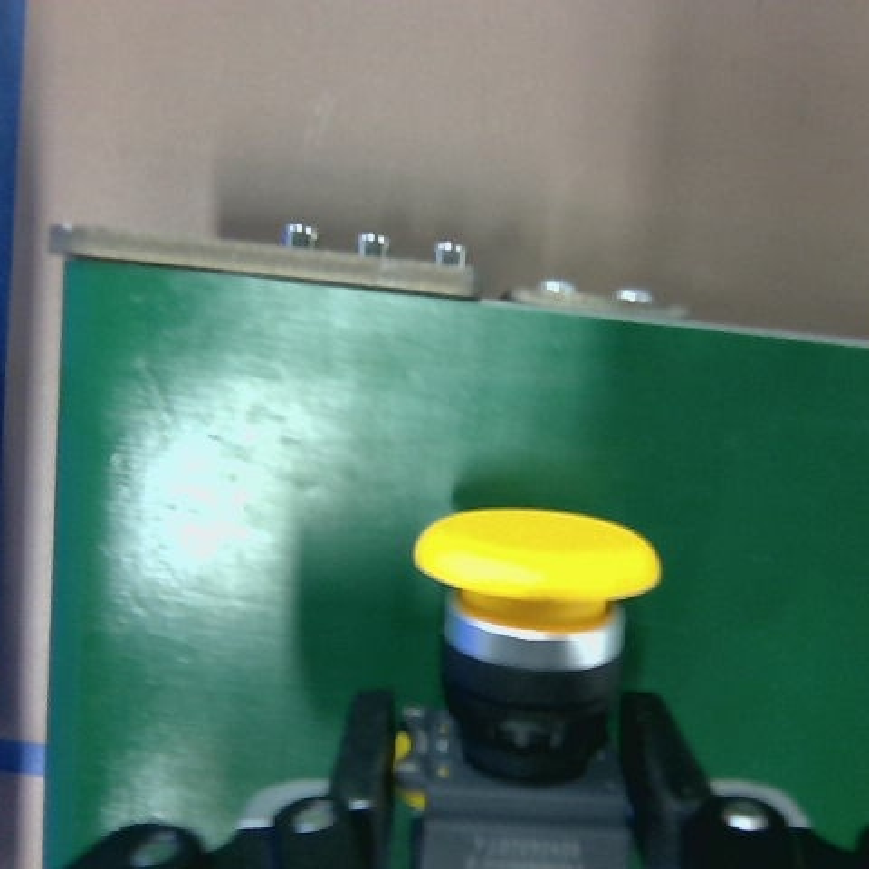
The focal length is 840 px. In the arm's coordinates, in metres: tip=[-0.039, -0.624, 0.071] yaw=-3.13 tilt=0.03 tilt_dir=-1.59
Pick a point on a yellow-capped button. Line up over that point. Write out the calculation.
Yellow-capped button: pixel (527, 569)
Spot straight below the gripper: (518, 738)
Offset right in the picture ≈ 0.000 m
Offset up in the picture ≈ 0.040 m
Picture right, in the arm's axes = (cos(yaw), sin(yaw)) = (cos(-3.13), sin(-3.13)) = (-1.000, -0.012)
Picture up, in the arm's axes = (-sin(yaw), cos(yaw)) = (0.012, -1.000)
Move = offset right · picture right + offset up · picture up = 0.000 · (-1.000, -0.012) + 0.040 · (0.012, -1.000) = (0.000, -0.040) m
Target = tip + move = (-0.039, -0.624) + (0.000, -0.040) = (-0.039, -0.664) m
Length of the move = √(0.000² + (-0.040)²) = 0.040 m
Lined up to begin with (within 0.02 m)? 0.040 ≥ 0.02, so no
